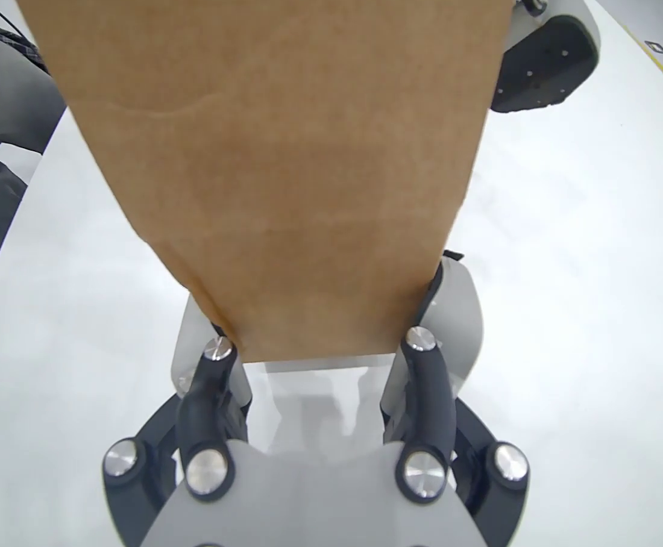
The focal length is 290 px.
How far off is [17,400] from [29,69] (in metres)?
0.611

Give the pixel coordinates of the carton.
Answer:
[278,147]

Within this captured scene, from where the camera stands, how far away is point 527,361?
0.520 feet

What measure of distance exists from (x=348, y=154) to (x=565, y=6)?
0.422 feet

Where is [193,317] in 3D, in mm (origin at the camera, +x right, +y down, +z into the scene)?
(-48, 15, 97)

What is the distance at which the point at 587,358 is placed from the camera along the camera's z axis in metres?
0.158

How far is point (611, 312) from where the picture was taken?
0.167 meters

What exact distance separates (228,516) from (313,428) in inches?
4.06

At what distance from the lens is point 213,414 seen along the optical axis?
0.222 feet

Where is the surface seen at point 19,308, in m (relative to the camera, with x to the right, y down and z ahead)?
(-0.212, 0.023, 0.178)

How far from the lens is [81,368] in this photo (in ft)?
0.534

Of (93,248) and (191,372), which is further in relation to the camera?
(93,248)

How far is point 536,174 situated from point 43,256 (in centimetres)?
36.2

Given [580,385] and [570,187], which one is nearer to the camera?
[580,385]

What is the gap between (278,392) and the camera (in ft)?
0.512

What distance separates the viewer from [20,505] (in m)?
0.134

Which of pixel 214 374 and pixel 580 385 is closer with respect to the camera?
pixel 214 374

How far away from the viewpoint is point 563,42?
113 mm
